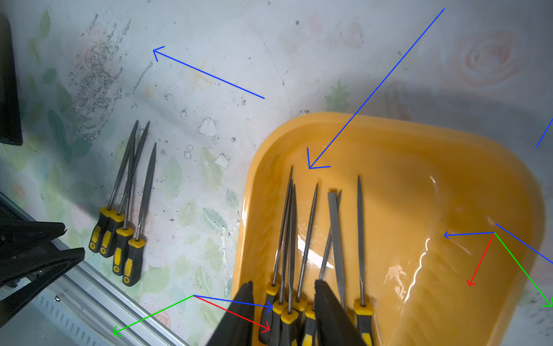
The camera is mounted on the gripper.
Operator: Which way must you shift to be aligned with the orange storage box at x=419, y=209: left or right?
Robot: Right, judging by the image.
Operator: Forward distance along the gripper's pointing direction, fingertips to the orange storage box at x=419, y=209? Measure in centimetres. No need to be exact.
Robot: Estimated 8 cm.
